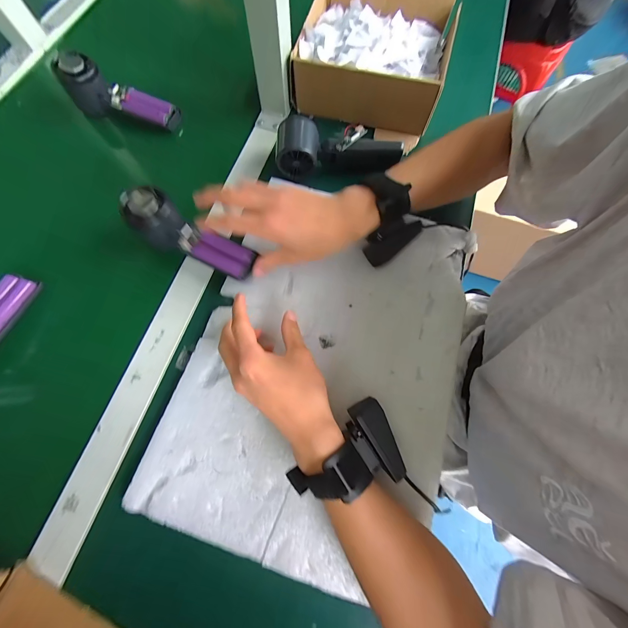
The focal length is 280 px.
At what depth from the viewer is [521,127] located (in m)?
0.265

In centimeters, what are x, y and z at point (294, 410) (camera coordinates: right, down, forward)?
(-1.6, 7.8, 22.4)

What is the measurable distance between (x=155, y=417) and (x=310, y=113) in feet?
1.514

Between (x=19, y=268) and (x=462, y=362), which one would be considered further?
(x=19, y=268)

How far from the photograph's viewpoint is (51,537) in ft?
0.844

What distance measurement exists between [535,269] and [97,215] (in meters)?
0.728

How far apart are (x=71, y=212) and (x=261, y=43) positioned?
0.460 m

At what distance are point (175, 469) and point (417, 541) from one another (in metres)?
0.222

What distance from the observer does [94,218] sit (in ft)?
1.801

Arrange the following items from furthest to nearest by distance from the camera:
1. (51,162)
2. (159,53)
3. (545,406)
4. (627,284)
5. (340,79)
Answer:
(159,53) > (51,162) > (340,79) > (545,406) > (627,284)

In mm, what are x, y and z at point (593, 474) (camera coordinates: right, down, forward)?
(169, 97, 168)

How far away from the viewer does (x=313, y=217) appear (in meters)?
0.269

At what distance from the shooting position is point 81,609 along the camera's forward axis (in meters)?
0.241

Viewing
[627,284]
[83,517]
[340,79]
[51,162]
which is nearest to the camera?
[627,284]

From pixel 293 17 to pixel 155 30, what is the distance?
0.585 metres

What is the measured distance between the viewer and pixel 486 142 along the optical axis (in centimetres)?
31.0

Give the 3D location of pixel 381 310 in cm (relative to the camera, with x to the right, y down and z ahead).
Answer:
(7.8, -0.4, 32.4)

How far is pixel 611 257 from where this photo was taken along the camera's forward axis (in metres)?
0.197

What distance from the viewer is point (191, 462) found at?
0.883 ft

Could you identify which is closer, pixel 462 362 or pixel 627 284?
pixel 627 284

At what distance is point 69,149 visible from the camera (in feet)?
1.586

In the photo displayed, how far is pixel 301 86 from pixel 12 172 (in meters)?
0.502

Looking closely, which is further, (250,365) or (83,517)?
(83,517)
